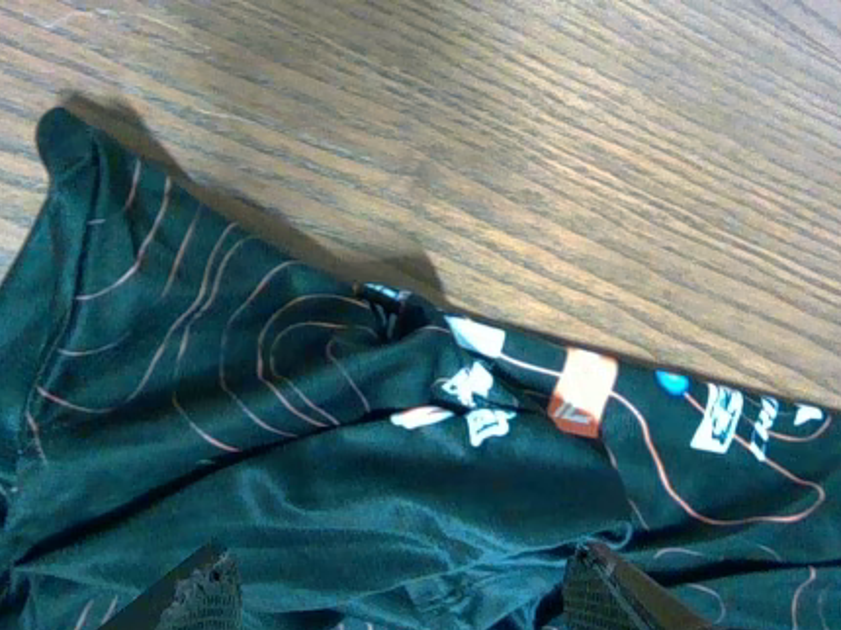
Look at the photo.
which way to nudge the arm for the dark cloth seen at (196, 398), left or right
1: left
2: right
1
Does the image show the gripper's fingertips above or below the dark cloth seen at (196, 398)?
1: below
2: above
1
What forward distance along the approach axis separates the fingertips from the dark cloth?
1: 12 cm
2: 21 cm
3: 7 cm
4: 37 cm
1
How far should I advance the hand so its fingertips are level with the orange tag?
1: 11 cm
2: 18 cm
2
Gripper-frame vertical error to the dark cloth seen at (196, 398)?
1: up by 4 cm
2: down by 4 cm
2
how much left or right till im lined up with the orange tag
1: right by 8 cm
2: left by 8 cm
1
